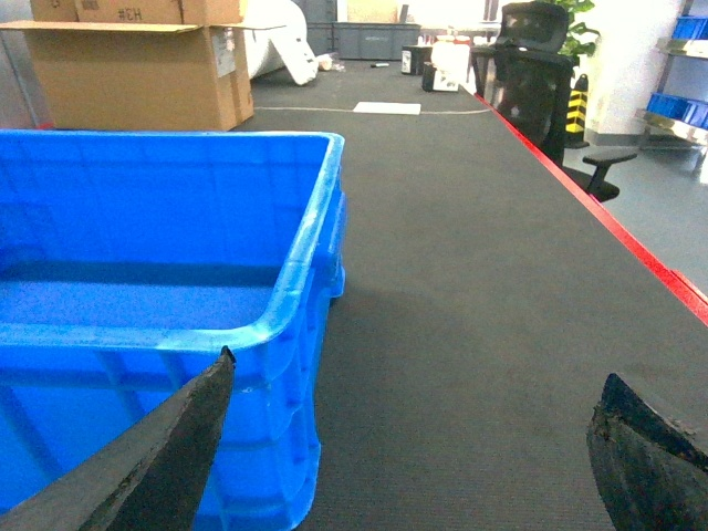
Tell me which of the spot at pixel column 132, row 322 and the spot at pixel column 642, row 267 is more distant from the lens.
Answer: spot at pixel column 642, row 267
Please tell me the depth of the spot at pixel column 269, row 362 as seen from the camera. [centimetres] Digits only.
Answer: 20.5
Please determine whether the spot at pixel column 272, row 186 is closer to the camera than the spot at pixel column 451, row 279. Return a boolean.
Answer: True
The spot at pixel column 215, row 34 from the spot at pixel column 451, row 279, distance? [centimetres] Digits only.
Answer: 90.2
What's the range from the camera to the spot at pixel column 170, row 33? [centimetres] Digits only.
Answer: 94.9
what depth is the spot at pixel column 215, row 34 at
[centimetres] Digits only.
Answer: 106.4
Now find how far the spot at pixel column 642, row 267 is from the spot at pixel column 272, row 186. [centimetres] Digits only.
Answer: 49.5
